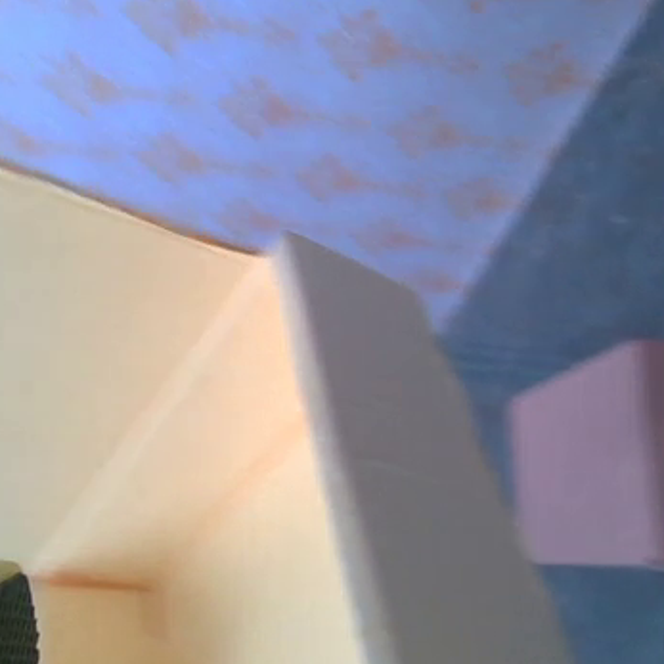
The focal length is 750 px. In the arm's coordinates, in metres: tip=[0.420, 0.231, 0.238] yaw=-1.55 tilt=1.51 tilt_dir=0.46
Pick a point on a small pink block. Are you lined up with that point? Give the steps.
Small pink block: pixel (619, 439)
Going straight down, the gripper lands: right of the picture
Offset right in the picture: about -0.204 m
Offset up in the picture: about 0.146 m
Picture right, in the arm's axes = (cos(yaw), sin(yaw)) = (cos(-1.55), sin(-1.55)) = (0.021, -1.000)
Picture up, in the arm's axes = (-sin(yaw), cos(yaw)) = (1.000, 0.021)
Move = offset right * picture right + offset up * picture up = -0.204 * (0.021, -1.000) + 0.146 * (1.000, 0.021) = (0.142, 0.207) m
New position = tip + move = (0.420, 0.231) + (0.142, 0.207) = (0.562, 0.438) m
Length of the move = sqrt(0.142^2 + 0.207^2) = 0.251 m
Lined up (within 0.02 m)? 0.251 >= 0.02, so no
